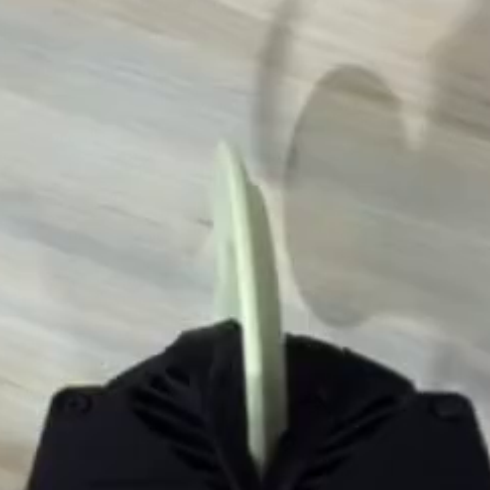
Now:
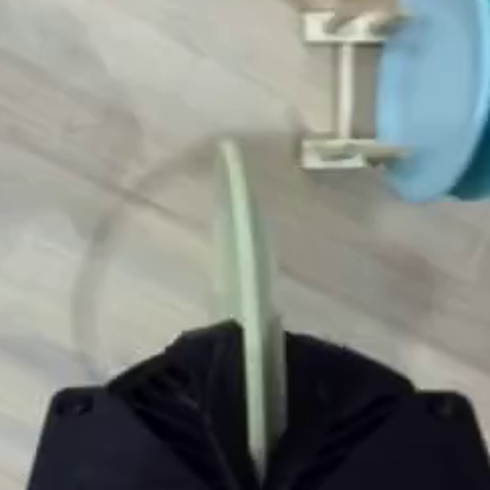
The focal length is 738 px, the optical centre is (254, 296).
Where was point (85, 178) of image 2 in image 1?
[433, 119]
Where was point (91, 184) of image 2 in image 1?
[442, 126]
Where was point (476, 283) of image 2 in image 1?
out of view
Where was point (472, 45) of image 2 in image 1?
out of view
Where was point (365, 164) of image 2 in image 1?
out of view
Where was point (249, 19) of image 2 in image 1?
out of view
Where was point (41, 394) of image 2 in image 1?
hidden
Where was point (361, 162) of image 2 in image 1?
out of view
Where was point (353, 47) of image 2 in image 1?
out of view
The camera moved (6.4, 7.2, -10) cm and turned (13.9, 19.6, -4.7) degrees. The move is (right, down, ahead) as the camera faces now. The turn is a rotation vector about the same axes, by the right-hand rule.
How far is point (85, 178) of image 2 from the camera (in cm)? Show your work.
Same point in image 1: (433, 119)
Lens distortion: small
Without the rotation = (433, 119) rotated by (-13.9, -19.6, 4.7) degrees = (181, 309)
Parallax in y = 309 - 178 = 131 px
Pixels from centre = 309 - 296 = 13 px
Depth = (focal length × move down - pixels from centre × move ahead) / parallax = (738 × 7.2 - 13 × (-10)) / 131 = (5313.6 - (-130)) / 131 = 5443.6 / 131 = 41.6 cm
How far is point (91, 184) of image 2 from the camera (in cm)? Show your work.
Same point in image 1: (442, 126)
Lens distortion: small
Without the rotation = (442, 126) rotated by (-13.9, -19.6, 4.7) degrees = (189, 316)
Parallax in y = 316 - 184 = 132 px
Pixels from centre = 316 - 296 = 20 px
Depth = (focal length × move down - pixels from centre × move ahead) / parallax = (738 × 7.2 - 20 × (-10)) / 132 = (5313.6 - (-200)) / 132 = 5513.6 / 132 = 41.8 cm
